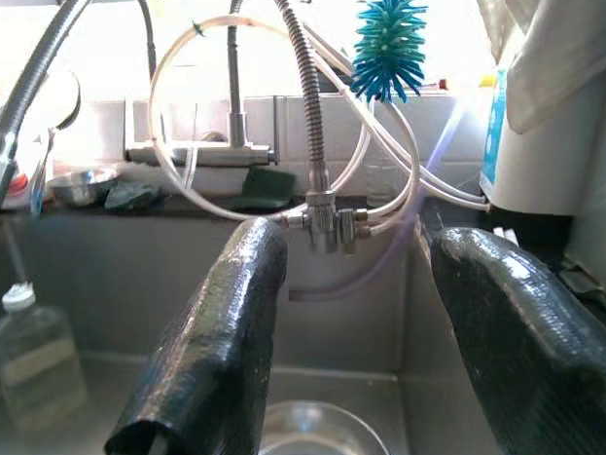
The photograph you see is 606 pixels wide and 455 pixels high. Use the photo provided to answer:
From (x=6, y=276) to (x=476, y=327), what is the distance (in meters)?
0.586

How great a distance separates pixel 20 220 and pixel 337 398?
45.2cm

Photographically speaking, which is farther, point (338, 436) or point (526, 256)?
point (338, 436)

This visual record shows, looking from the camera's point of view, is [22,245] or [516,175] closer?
[516,175]

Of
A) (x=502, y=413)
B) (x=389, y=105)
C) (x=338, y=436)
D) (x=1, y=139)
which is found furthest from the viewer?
(x=338, y=436)

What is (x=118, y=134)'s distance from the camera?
490 millimetres

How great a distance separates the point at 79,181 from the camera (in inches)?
18.99

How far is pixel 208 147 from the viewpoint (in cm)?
43.9

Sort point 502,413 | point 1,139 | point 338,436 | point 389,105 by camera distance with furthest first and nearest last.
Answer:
point 338,436 > point 389,105 > point 1,139 > point 502,413

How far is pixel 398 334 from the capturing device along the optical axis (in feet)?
1.506

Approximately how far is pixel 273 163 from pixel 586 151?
29.8 centimetres

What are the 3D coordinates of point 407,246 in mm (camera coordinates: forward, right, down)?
(419, 113, 20)

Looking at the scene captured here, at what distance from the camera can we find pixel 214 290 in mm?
65

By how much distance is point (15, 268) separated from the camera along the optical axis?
502 mm

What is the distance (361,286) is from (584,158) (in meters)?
0.248

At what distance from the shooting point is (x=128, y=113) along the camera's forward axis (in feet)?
1.566

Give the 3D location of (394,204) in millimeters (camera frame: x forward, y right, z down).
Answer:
(334, 79, -20)

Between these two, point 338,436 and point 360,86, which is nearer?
point 360,86

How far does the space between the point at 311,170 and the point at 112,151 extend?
1.052 feet

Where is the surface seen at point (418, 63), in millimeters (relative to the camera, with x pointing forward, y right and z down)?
(289, 87, -123)

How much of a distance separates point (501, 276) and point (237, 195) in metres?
0.424

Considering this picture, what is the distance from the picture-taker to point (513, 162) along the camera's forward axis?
1.084 ft

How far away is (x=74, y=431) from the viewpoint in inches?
17.44
